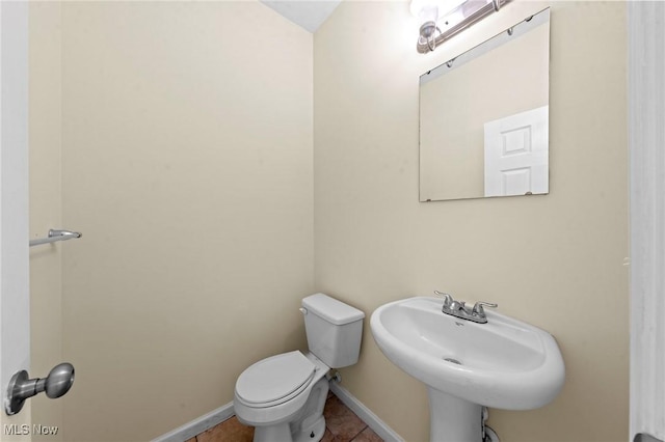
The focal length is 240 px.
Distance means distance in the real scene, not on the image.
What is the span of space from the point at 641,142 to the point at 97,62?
164cm

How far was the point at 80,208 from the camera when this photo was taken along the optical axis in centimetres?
100

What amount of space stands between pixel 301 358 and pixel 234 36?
1826mm

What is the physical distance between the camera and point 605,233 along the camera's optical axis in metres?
0.67

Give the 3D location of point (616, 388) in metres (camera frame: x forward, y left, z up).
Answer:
(0.66, -0.77, -0.45)

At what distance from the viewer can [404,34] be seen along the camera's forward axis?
1.14 meters

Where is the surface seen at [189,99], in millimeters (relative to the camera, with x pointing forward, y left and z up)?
(1255, 733, 626)

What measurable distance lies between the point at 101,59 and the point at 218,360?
153 cm

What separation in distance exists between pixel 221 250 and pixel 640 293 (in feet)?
4.72

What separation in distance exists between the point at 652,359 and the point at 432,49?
115 cm

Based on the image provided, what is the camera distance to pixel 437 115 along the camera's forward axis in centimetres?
103

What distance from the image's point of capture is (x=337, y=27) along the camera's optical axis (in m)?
1.49

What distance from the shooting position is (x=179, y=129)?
4.03ft

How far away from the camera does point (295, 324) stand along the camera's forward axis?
1.62 meters

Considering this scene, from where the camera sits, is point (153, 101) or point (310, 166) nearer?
point (153, 101)

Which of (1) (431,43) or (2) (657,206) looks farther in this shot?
(1) (431,43)

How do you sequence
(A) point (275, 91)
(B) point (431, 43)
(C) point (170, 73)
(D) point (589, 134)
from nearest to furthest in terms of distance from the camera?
(D) point (589, 134) < (B) point (431, 43) < (C) point (170, 73) < (A) point (275, 91)

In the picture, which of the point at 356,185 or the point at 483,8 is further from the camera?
the point at 356,185

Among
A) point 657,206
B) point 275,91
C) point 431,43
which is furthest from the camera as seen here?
point 275,91

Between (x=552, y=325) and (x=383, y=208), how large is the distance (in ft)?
2.48

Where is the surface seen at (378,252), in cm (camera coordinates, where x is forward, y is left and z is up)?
(128, -24, -17)

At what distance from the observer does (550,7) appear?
745 millimetres

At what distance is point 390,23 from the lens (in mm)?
1198
